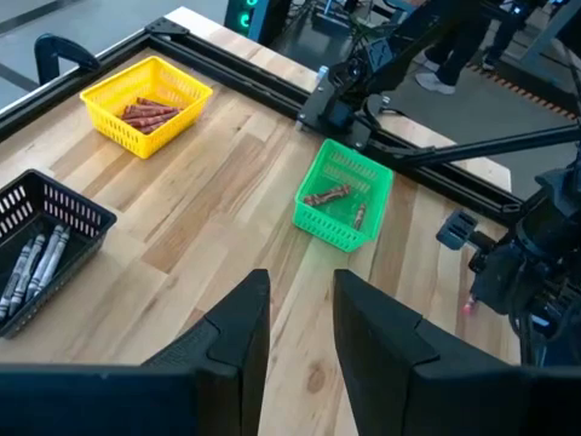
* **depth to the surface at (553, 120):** 326.8 centimetres.
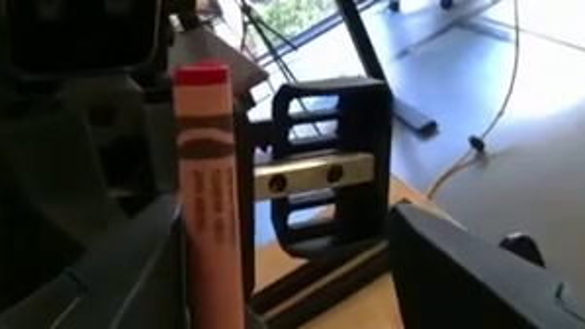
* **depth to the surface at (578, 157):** 215.7 centimetres.
